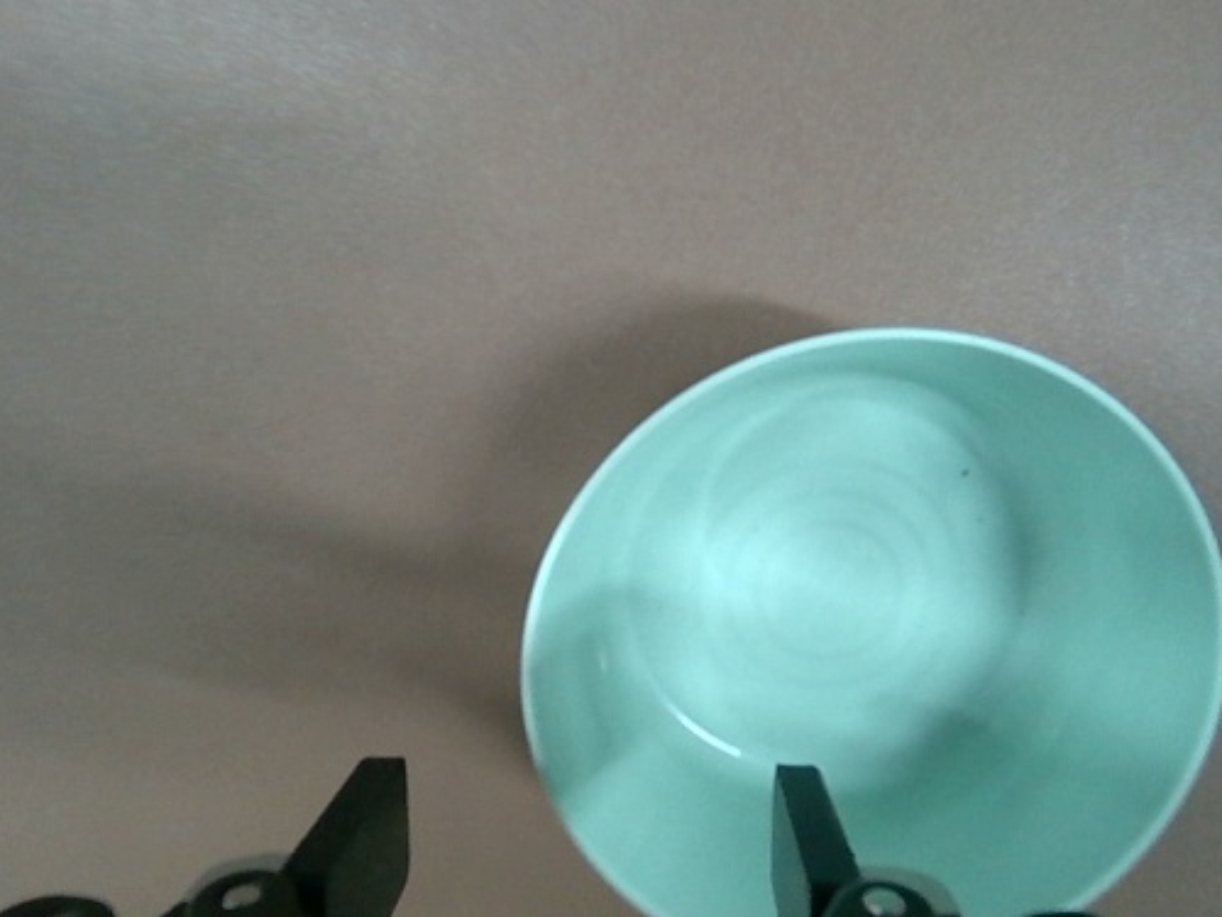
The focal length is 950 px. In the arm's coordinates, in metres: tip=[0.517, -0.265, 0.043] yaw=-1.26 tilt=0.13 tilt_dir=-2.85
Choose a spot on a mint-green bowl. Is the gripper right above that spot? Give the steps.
Mint-green bowl: at (885, 595)
Where the gripper would land: (590, 826)
Error right in the image ≈ 0.062 m
Error up in the image ≈ 0.027 m
Image right, in the arm's axes = (cos(yaw), sin(yaw)) = (cos(-1.26), sin(-1.26)) = (0.306, -0.952)
Image up, in the arm's axes = (-sin(yaw), cos(yaw)) = (0.952, 0.306)
Move = error right × image right + error up × image up = 0.062 × (0.306, -0.952) + 0.027 × (0.952, 0.306) = (0.045, -0.051) m
Goal = tip + move = (0.517, -0.265) + (0.045, -0.051) = (0.562, -0.316) m
Length of the move = √(0.045² + (-0.051)²) = 0.068 m
Lined up (within 0.02 m)? 0.068 ≥ 0.02, so no
